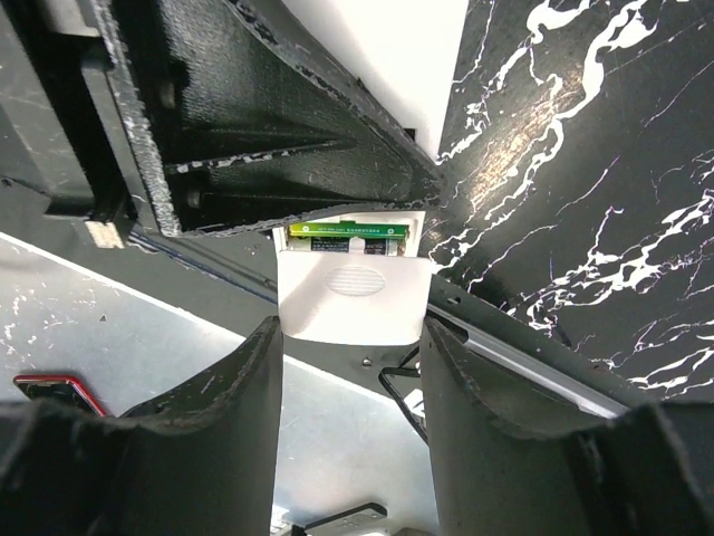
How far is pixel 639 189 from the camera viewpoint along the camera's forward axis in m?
0.30

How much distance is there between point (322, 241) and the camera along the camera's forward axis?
148 mm

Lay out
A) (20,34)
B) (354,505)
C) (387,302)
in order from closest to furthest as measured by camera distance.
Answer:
(20,34) < (387,302) < (354,505)

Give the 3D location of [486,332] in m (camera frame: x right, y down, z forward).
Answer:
(0.119, 0.056, 0.412)

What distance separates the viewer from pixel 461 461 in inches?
3.46

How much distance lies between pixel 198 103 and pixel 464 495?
0.11m

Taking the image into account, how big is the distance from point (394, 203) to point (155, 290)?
1.048ft

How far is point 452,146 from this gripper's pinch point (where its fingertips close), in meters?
0.19

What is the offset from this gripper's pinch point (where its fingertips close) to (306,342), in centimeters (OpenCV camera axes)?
(-5.1, 4.7, 26.9)

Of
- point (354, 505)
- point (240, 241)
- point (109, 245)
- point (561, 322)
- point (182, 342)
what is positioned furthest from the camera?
point (354, 505)

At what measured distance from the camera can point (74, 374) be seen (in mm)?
482

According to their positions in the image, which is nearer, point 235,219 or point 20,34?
point 20,34

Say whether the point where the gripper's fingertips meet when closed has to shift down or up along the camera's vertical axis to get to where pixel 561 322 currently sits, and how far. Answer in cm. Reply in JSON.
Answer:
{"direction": "down", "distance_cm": 2.5}

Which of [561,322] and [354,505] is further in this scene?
[354,505]

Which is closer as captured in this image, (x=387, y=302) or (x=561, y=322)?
(x=387, y=302)

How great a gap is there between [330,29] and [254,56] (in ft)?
0.06

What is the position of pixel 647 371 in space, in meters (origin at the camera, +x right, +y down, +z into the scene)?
(0.280, 0.096, 0.423)

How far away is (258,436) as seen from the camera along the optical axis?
3.86 inches

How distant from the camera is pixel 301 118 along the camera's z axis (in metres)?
0.11

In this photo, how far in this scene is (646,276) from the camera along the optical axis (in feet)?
1.14

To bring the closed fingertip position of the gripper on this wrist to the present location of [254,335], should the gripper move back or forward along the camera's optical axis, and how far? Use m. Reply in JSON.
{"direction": "back", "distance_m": 0.024}

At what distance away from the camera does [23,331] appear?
43.9 centimetres

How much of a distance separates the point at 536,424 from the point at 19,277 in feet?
1.53

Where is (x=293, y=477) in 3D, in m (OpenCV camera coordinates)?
(-0.094, 0.285, 0.605)

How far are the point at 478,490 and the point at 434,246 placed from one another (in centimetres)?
27.6

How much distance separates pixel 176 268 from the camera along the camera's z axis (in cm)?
36.9

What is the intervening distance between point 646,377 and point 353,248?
42.0 cm
